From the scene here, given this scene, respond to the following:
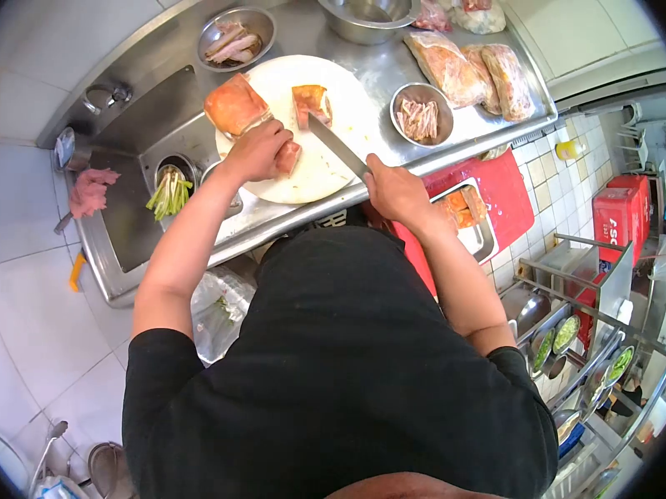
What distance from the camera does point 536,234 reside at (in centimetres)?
152.1

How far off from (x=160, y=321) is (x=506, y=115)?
35.45 inches

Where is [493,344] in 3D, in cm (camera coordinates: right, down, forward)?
(21.8, 13.0, 28.1)

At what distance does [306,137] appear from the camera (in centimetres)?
52.9

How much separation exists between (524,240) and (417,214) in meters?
1.78

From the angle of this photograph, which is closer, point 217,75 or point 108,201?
point 217,75

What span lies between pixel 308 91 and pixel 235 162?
21.8 cm

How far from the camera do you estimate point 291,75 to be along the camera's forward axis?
1.545ft

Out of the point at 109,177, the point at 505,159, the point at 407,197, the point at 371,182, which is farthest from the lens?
the point at 505,159

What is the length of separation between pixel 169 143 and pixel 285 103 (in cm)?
70.3

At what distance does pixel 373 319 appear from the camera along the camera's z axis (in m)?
0.25

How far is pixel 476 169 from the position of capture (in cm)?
89.4

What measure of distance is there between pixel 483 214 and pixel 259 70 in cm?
84.5

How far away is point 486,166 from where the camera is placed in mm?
888

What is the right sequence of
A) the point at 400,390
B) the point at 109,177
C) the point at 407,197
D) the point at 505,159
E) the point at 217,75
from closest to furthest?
the point at 400,390 → the point at 407,197 → the point at 217,75 → the point at 109,177 → the point at 505,159

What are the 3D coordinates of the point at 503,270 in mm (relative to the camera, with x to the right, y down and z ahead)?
(1233, 164, 1561)

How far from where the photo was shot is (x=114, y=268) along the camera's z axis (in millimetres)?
638

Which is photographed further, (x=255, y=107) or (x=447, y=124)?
(x=447, y=124)

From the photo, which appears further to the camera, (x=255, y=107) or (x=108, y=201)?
(x=108, y=201)

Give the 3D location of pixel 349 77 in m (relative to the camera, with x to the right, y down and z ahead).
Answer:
(0.043, -0.388, 0.488)

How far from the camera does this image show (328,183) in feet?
1.81

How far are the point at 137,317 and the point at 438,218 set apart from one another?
0.45 m

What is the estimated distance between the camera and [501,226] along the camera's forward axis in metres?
0.91
